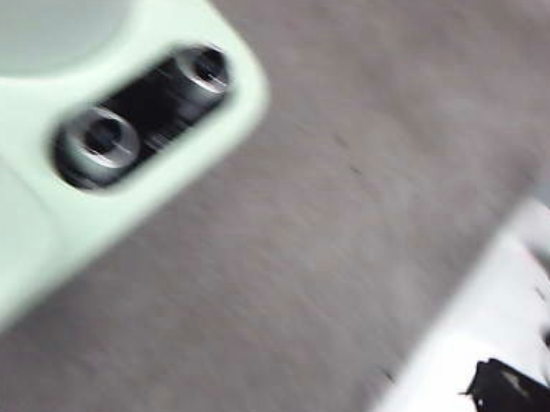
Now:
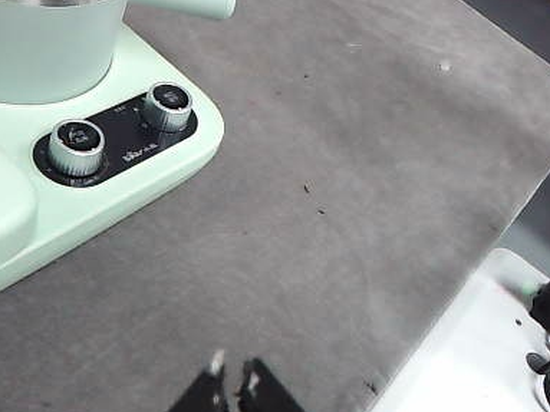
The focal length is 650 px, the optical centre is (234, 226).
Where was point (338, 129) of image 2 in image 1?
[380, 57]
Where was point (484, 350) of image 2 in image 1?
[503, 329]
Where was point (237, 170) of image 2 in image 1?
[267, 119]
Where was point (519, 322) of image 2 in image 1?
[539, 292]
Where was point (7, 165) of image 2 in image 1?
[20, 193]
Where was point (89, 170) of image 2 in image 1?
[113, 173]
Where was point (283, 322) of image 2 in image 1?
[307, 309]
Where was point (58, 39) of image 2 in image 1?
[74, 15]
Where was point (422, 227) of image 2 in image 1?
[458, 183]
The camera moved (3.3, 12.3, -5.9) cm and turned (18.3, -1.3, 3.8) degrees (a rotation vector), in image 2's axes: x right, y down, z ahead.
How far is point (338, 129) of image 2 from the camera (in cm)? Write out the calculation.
Same point in image 1: (380, 57)
Lens distortion: small
Without the rotation = (380, 57) rotated by (-18.3, 1.3, -3.8) degrees = (386, 258)
Shift in y = 258 - 129 = 129 px
Pixels from centre = 258 - 226 = 32 px
Depth = (focal length * move down - pixels from centre * move ahead) / shift = (650 * 12.3 - 32 * (-5.9)) / 129 = (7995 - (-188.8)) / 129 = 8183.8 / 129 = 63.4 cm
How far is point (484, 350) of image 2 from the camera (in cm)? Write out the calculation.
Same point in image 1: (503, 329)
Lens distortion: small
Without the rotation = (503, 329) rotated by (-18.3, 1.3, -3.8) degrees = (565, 542)
Shift in y = 542 - 350 = 192 px
Pixels from centre = 542 - 226 = 316 px
Depth = (focal length * move down - pixels from centre * move ahead) / shift = (650 * 12.3 - 316 * (-5.9)) / 192 = (7995 - (-1864.4)) / 192 = 9859.4 / 192 = 51.4 cm
